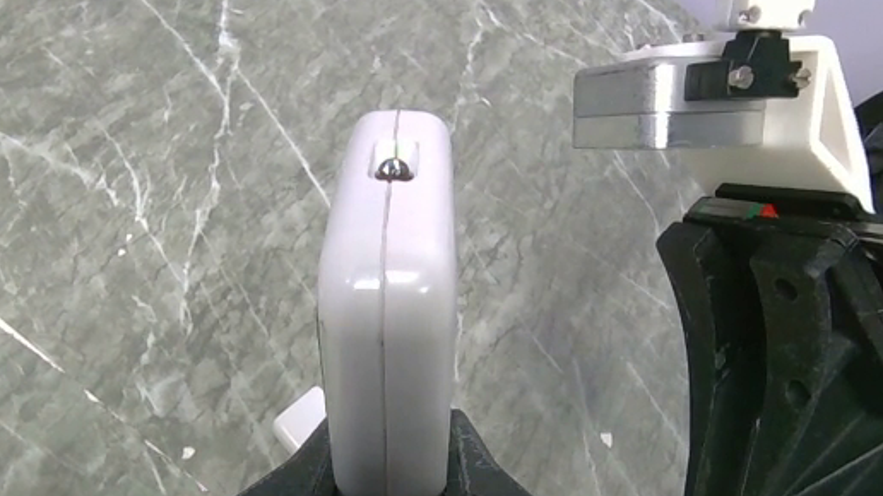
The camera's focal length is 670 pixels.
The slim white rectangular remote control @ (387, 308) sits 77 mm from the gripper's fingertips.
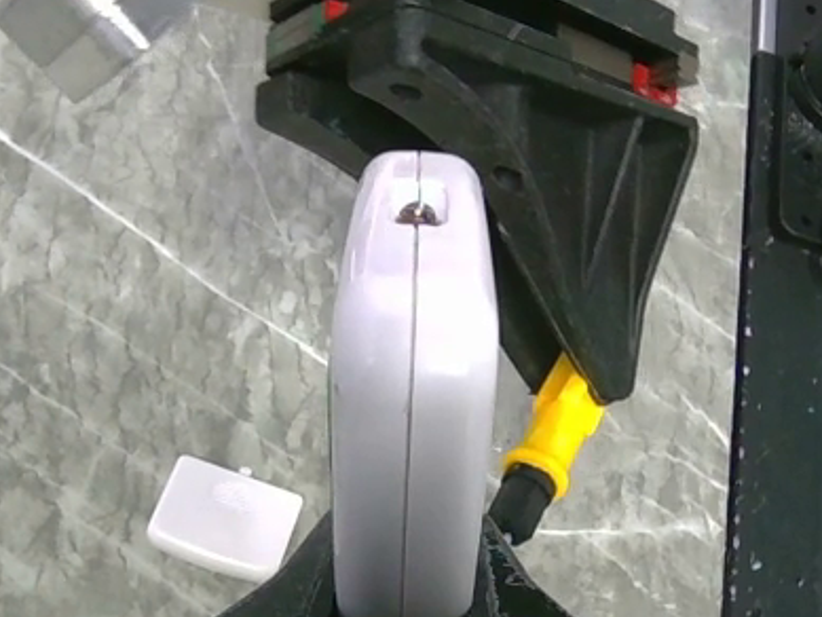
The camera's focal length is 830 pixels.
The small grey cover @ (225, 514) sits 172 mm from the gripper's fingertips.
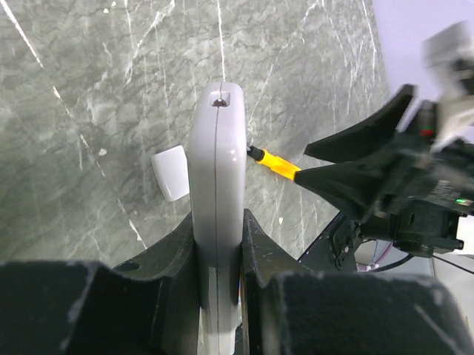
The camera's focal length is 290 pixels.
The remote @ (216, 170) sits 72 mm from the gripper's fingertips.
